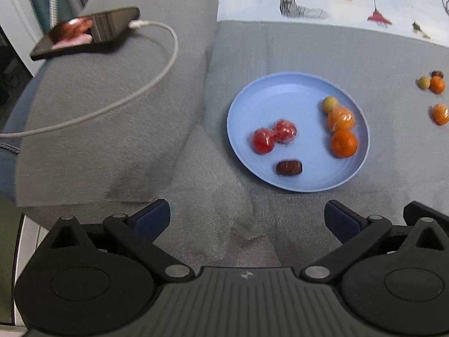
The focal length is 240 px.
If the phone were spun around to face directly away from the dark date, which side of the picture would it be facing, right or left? Left
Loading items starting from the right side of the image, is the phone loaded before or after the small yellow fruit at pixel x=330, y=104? After
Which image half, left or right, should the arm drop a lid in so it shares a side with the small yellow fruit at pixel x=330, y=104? Right
